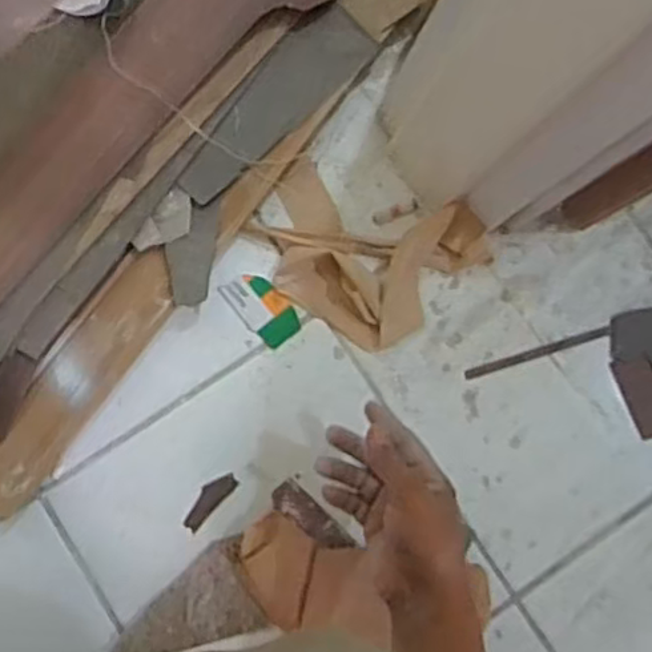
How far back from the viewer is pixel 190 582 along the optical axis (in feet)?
2.35

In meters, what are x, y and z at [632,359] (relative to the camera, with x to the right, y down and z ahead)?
(0.279, 0.029, 0.805)

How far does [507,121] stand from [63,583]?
529 mm

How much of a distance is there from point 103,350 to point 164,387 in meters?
0.07

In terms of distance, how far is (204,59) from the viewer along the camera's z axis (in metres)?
0.72

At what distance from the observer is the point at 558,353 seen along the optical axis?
0.80 meters

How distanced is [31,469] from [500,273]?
46.6cm

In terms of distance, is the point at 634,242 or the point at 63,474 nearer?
the point at 63,474

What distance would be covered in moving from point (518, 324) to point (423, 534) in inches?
10.51

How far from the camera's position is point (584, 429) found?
0.79 m

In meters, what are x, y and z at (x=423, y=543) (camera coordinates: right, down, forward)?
(0.066, 0.152, 0.599)

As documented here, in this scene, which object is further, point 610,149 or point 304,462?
point 304,462

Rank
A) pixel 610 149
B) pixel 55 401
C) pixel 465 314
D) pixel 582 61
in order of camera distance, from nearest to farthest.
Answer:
pixel 582 61
pixel 610 149
pixel 55 401
pixel 465 314

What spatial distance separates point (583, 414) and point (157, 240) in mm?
423

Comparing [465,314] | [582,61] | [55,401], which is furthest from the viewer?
[465,314]

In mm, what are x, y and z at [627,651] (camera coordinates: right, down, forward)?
(256, 281, 769)

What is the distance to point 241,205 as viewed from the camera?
74.8cm

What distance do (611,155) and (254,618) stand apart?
470 mm

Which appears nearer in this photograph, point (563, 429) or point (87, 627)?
point (87, 627)

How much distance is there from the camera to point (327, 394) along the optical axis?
2.471ft

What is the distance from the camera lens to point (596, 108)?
544mm

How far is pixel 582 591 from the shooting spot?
0.77m

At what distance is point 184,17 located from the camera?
72.0cm
